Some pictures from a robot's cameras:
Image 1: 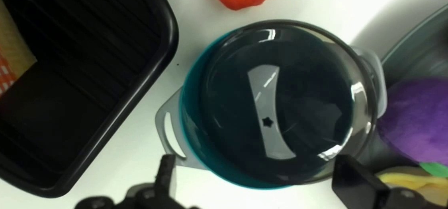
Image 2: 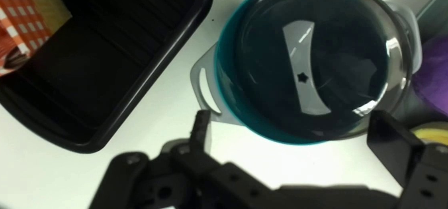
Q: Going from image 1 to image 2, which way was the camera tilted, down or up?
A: Down
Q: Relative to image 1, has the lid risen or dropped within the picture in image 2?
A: Risen
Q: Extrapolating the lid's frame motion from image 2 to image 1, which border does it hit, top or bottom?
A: Bottom
